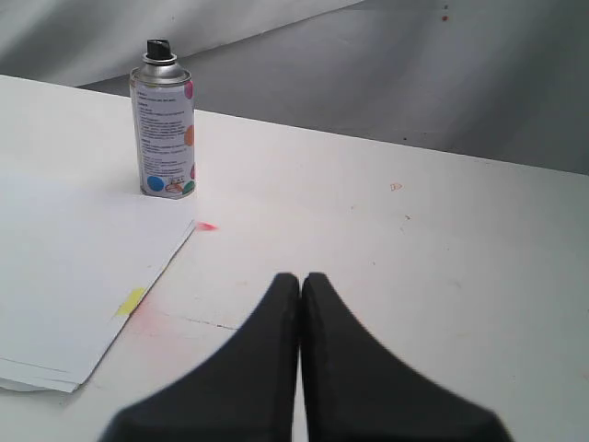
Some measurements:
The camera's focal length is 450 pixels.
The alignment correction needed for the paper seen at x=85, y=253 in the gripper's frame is 18.6 cm left and 11.2 cm down.
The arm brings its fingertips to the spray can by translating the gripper 12.2 cm left, 2.3 cm up and 34.2 cm forward.
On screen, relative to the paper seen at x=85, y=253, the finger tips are lower.
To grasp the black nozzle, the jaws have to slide left.
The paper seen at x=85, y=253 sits 34.7 cm from the gripper's fingertips.
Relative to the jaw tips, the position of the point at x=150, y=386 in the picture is lower.
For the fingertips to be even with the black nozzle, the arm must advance 35.6 cm.
